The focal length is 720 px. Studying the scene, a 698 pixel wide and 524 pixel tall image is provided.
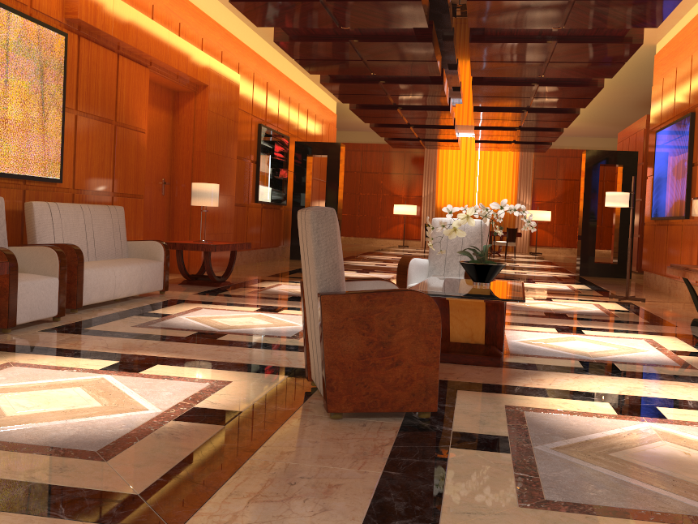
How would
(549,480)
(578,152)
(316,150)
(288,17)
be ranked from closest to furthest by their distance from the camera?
(549,480) < (288,17) < (316,150) < (578,152)

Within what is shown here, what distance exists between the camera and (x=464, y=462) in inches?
109

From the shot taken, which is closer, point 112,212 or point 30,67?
point 30,67

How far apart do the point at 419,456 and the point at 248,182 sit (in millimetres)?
10379

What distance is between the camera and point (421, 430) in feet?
10.4

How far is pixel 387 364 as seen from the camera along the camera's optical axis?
326 centimetres

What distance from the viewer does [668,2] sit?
23.7 ft

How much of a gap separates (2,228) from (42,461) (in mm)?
3518

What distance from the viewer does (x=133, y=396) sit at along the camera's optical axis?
3.54 meters

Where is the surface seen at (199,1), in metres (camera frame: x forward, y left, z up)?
(10.24, 2.16, 3.75)

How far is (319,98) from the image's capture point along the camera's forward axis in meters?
18.0

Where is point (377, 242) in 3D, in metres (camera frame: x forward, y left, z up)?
(26.59, -1.05, 0.71)

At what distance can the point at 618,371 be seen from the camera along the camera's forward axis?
471 cm

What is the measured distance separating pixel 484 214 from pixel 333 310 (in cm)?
228

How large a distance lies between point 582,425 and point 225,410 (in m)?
1.66

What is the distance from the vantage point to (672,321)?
24.6 ft

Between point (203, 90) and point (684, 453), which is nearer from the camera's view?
point (684, 453)

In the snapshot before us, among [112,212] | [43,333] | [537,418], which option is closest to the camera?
[537,418]

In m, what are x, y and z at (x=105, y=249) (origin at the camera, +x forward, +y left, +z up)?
(7.30, 2.46, 0.13)

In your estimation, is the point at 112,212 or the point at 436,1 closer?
the point at 112,212

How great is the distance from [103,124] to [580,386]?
19.2ft

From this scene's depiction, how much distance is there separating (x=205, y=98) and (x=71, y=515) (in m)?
8.81

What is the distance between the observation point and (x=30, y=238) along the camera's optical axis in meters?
6.26
